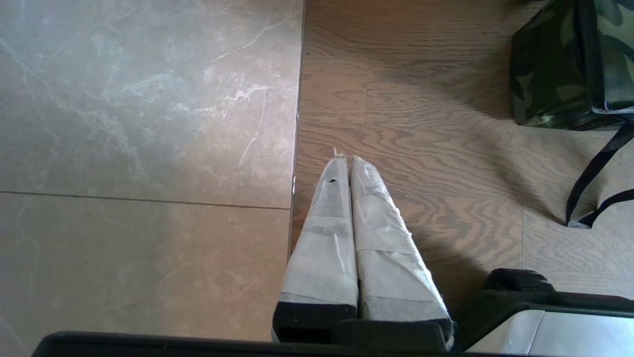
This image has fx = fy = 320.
> So how far away from us is the spot at pixel [138, 228] in this picture?
(A) 30.0 cm
(B) 58.9 cm
(C) 115.5 cm
B
> So how far away from us is the spot at pixel [25, 50] in this picture?
(A) 28.8 cm
(B) 61.3 cm
B
> So how far away from us is the spot at pixel [34, 143] in this picture?
(A) 91.0 cm
(B) 60.2 cm
(C) 39.8 cm
B
> So how far away from us is the spot at pixel [531, 16] in this picture?
(A) 62.5 cm
(B) 103.3 cm
A
> So how far away from us is the spot at pixel [442, 86] in this picture?
(A) 101.7 cm
(B) 168.1 cm
(C) 61.5 cm
C
> So how far away from us is the spot at pixel [562, 168] in this picture?
(A) 13.0 cm
(B) 131.2 cm
(C) 28.1 cm
(D) 60.7 cm
D
> How far from the camera would you say the spot at pixel [446, 199] is?
(A) 60.2 cm
(B) 18.1 cm
(C) 33.0 cm
A
